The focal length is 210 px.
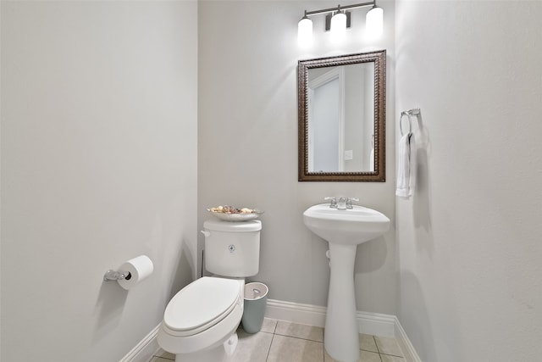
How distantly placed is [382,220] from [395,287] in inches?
25.9

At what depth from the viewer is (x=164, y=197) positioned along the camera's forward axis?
4.53ft

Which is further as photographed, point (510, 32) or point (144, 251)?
point (144, 251)

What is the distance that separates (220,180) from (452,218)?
4.65 ft

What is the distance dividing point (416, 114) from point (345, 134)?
0.46 m

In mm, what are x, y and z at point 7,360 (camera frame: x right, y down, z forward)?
(-847, 576, 684)

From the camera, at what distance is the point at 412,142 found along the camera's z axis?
3.50 feet

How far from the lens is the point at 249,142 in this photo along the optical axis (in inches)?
64.7

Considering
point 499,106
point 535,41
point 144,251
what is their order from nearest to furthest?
point 535,41 < point 499,106 < point 144,251

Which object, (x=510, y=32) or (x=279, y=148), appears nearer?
(x=510, y=32)

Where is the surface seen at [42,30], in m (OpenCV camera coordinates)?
(-0.81, -0.54, 0.76)

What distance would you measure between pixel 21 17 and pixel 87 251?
2.86ft

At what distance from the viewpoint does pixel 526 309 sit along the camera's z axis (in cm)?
52

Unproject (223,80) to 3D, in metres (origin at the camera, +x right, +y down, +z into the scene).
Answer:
(-0.37, -0.80, 1.69)

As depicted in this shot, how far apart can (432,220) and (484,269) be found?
0.33 metres

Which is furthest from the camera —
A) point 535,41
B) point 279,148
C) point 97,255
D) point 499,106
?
point 279,148

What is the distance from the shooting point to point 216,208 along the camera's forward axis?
1.49 m

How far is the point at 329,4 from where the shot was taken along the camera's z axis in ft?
4.95

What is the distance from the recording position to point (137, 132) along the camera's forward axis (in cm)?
117

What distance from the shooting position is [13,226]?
0.70 metres

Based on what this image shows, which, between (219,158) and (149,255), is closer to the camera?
(149,255)

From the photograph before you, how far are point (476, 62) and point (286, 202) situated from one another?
46.4 inches

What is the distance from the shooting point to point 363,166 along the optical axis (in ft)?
4.80
